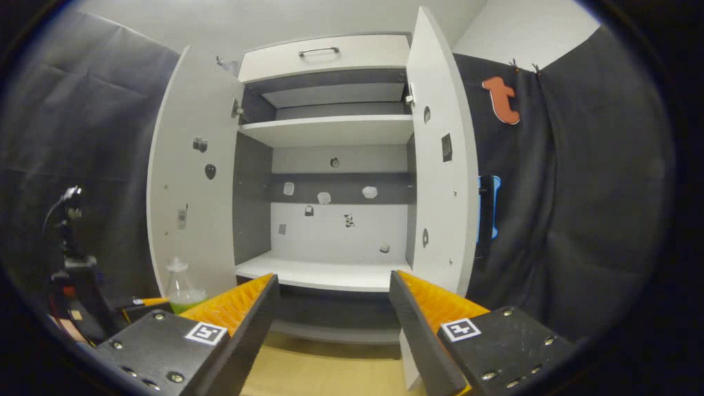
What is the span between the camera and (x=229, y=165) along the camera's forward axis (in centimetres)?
49.9

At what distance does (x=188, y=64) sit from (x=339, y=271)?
74.2 centimetres

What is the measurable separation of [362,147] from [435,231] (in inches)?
19.13

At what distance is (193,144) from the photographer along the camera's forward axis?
1.177ft

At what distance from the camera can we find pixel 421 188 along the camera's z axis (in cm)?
45.8

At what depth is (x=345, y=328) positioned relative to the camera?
0.644 meters

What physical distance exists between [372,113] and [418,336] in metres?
0.786

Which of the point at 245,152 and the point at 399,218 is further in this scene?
the point at 399,218

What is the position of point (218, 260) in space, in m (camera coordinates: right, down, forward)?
(-0.321, 0.182, 0.458)

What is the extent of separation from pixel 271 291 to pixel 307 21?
2.357 metres

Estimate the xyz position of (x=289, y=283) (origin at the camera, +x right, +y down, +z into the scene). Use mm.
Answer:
(-164, 266, 546)

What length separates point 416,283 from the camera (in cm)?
13.5

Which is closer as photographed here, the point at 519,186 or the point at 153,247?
the point at 153,247

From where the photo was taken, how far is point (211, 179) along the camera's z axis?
433mm

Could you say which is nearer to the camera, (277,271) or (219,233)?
(219,233)

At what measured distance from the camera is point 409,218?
712mm

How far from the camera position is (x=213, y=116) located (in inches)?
16.00
